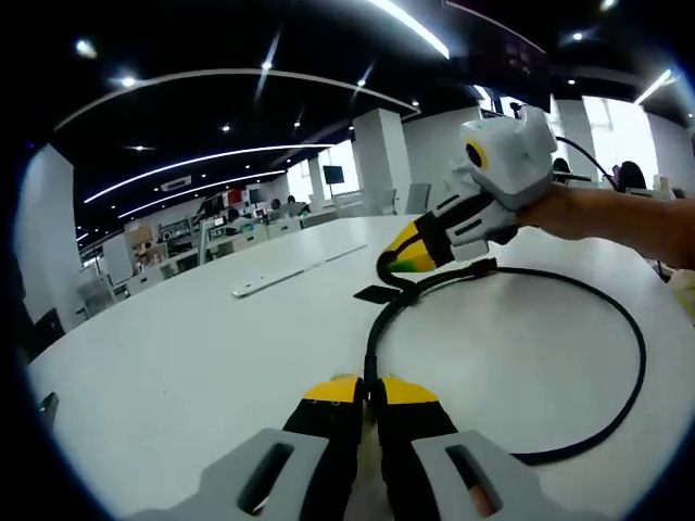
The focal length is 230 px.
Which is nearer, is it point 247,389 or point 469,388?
point 469,388

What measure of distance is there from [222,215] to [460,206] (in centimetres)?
488.5

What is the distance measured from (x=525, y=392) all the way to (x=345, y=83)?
3.51 m

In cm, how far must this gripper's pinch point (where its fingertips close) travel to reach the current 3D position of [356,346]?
4.9

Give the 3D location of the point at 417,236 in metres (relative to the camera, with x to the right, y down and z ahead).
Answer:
(0.051, -0.031, 0.220)

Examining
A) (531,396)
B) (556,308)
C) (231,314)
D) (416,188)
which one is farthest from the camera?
(416,188)

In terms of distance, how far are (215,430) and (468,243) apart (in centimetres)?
23.7

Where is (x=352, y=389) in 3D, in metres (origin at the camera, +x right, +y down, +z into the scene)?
(-0.006, 0.054, 0.092)

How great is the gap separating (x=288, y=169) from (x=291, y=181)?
0.41 metres

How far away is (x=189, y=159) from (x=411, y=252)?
5.16 meters

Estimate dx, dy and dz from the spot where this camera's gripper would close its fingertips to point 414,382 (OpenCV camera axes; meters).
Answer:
(0.032, 0.019, 0.001)

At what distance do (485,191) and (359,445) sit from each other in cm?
22.5

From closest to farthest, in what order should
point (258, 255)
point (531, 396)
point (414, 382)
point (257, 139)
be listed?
point (531, 396) < point (414, 382) < point (258, 255) < point (257, 139)

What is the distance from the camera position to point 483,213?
0.592 feet

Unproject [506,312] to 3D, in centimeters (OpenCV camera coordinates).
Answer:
(12.3, 3.8, 17.0)

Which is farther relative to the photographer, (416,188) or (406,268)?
(416,188)

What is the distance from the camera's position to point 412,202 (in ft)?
7.15

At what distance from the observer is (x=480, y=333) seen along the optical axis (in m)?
0.15

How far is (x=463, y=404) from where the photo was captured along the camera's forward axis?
3.95 inches

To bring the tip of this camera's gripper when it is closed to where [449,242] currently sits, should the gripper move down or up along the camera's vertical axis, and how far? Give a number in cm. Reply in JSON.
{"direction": "up", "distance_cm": 7.3}

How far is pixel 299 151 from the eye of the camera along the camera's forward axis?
16.896 feet

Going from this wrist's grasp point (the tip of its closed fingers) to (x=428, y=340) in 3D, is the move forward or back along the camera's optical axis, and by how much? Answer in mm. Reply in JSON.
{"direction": "forward", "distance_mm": 38}

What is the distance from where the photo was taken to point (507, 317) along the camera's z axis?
0.16 metres

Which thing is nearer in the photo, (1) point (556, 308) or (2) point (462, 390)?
(2) point (462, 390)

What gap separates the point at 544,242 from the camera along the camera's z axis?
12.43 inches

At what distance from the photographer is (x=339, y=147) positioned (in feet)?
16.80

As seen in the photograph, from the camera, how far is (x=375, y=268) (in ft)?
1.13
